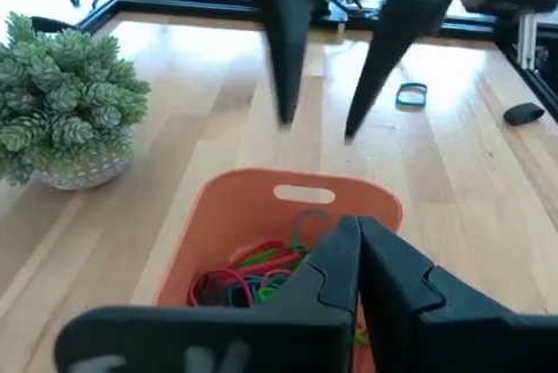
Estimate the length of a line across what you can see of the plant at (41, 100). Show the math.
Physical size ≈ 12.3 cm
Endpoints: (22, 182), (57, 34)
Size in pixels = √((57 - 22)² + (182 - 34)²) = 152 px
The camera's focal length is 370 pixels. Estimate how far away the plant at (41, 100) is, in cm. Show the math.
Depth = focal length × physical size / size in pixels = 370 × 12.3 / 152 = 29.9 cm
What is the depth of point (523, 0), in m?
0.156
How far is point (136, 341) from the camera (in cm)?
3.6
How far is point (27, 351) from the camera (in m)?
0.247
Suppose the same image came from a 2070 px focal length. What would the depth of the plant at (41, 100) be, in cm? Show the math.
Depth = focal length × physical size / size in pixels = 2070 × 12.3 / 152 = 167.5 cm
